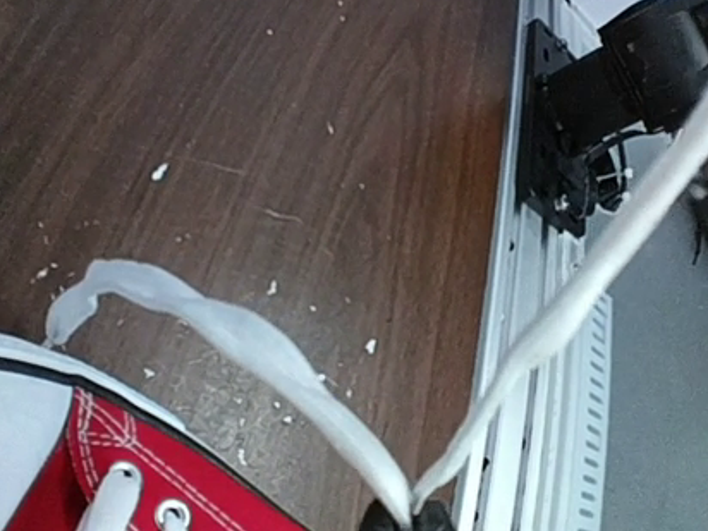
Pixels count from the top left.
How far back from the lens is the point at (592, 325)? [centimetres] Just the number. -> 37.0
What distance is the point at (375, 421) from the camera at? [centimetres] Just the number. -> 24.5
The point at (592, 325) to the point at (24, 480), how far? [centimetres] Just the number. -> 34.7
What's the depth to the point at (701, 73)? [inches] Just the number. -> 11.7
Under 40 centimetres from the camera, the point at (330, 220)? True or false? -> true
